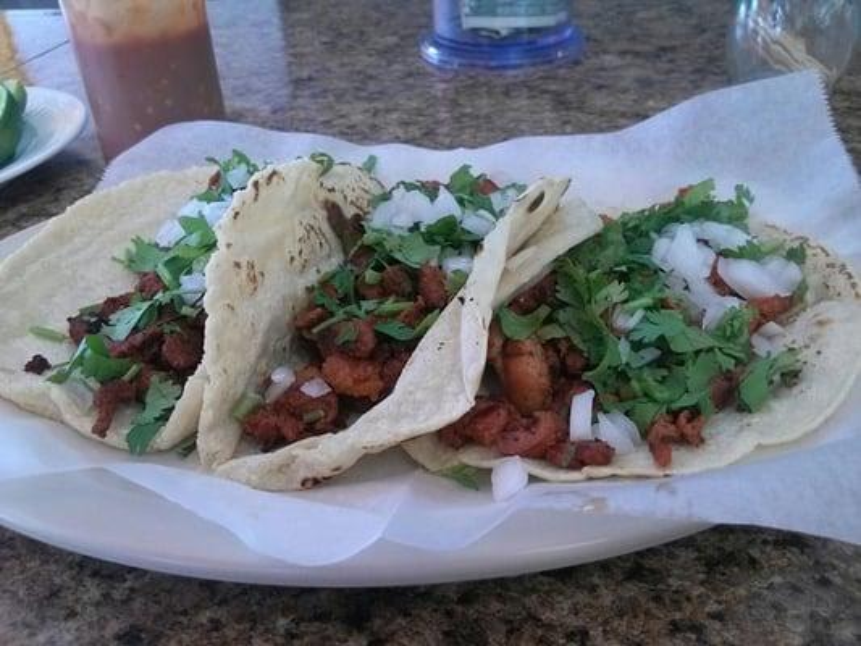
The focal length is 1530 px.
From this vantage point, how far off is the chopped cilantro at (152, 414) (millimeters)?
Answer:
424 mm
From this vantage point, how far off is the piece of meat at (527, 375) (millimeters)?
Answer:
416 mm
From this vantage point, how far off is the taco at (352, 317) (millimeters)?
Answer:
437 mm
